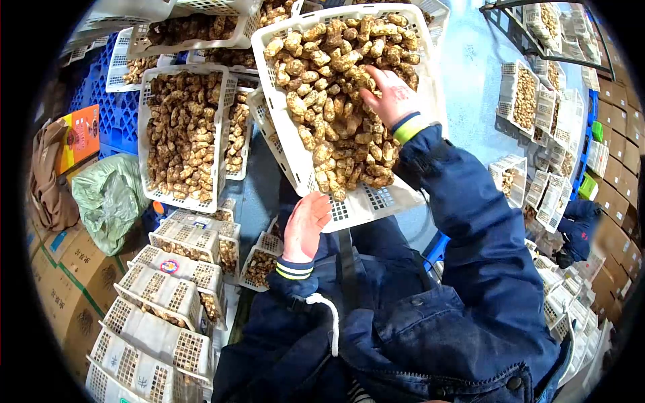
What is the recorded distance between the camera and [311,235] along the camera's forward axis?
0.41 meters

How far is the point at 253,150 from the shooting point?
0.97 m

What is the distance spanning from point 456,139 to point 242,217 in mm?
1407

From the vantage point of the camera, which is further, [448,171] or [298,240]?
[298,240]

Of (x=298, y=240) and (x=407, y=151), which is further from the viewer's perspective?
(x=298, y=240)

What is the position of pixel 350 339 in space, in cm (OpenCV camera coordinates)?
(1.4, 15.0, 18.9)

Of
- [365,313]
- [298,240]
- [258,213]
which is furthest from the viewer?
[258,213]

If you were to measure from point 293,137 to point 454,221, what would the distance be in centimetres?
37.0

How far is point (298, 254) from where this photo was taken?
35.6 cm

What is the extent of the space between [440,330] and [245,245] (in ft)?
4.41

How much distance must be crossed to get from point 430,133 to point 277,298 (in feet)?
1.25

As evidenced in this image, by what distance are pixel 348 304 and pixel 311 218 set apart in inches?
7.57

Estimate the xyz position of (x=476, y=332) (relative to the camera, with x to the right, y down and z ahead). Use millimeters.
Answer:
(138, 130, 139)

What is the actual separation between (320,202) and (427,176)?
0.721 feet

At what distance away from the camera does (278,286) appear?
334mm

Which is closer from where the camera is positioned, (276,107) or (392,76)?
(392,76)

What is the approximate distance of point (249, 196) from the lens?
3.618 feet

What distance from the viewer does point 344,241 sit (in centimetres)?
49.5

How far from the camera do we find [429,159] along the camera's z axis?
0.30 meters

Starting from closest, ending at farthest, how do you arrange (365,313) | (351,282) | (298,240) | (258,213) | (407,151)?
(365,313), (407,151), (298,240), (351,282), (258,213)

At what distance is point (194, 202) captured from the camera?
59.6 centimetres

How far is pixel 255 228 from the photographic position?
1.20 meters

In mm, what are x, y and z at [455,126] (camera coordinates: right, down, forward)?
(706, -449, 1038)
